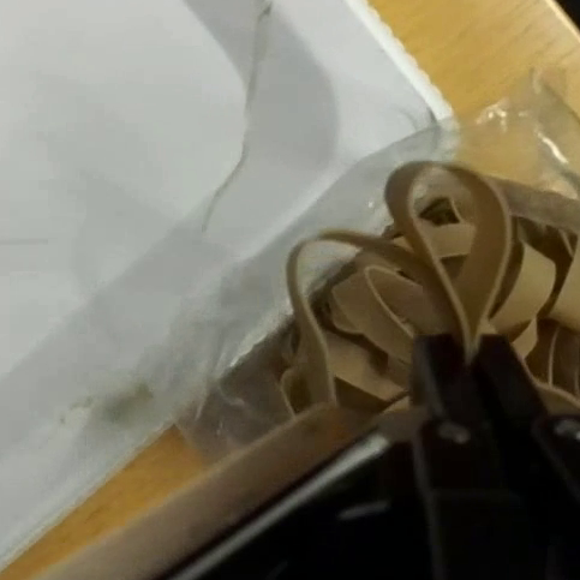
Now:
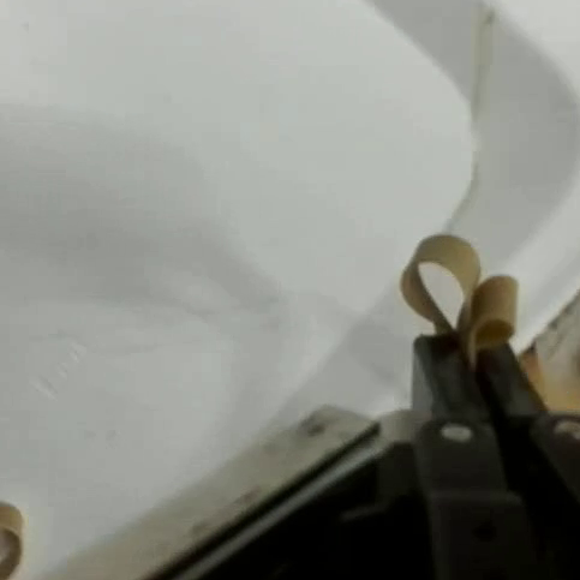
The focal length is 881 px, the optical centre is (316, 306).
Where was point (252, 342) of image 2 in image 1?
[14, 282]
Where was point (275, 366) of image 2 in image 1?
[32, 309]
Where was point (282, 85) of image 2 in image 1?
[84, 49]
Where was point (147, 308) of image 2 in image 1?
out of view
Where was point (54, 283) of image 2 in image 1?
out of view
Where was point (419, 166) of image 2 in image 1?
[196, 142]
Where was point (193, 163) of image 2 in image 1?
out of view
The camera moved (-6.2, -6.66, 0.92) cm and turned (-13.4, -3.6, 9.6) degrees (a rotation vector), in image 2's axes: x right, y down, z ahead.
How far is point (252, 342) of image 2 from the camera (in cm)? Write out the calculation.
Same point in image 1: (14, 282)
Lens distortion: small
With the camera's turn undone = (14, 282) rotated by (13.4, 3.6, -9.6) degrees = (50, 122)
Parallax in y = 122 − 342 = -220 px
Pixels from centre = 122 − 306 = -184 px
Depth = (focal length × move down − pixels from centre × move ahead) / parallax = (881 × (-6.66) − (-184) × 0.92) / (-220) = (-5867.46 − (-169.28)) / (-220) = -5698.18 / (-220) = 25.9 cm
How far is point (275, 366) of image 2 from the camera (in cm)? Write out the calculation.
Same point in image 1: (32, 309)
Lens distortion: small
With the camera's turn undone = (32, 309) rotated by (13.4, 3.6, -9.6) degrees = (74, 146)
Parallax in y = 146 − 366 = -220 px
Pixels from centre = 146 − 306 = -160 px
Depth = (focal length × move down − pixels from centre × move ahead) / parallax = (881 × (-6.66) − (-160) × 0.92) / (-220) = (-5867.46 − (-147.2)) / (-220) = -5720.26 / (-220) = 26.0 cm
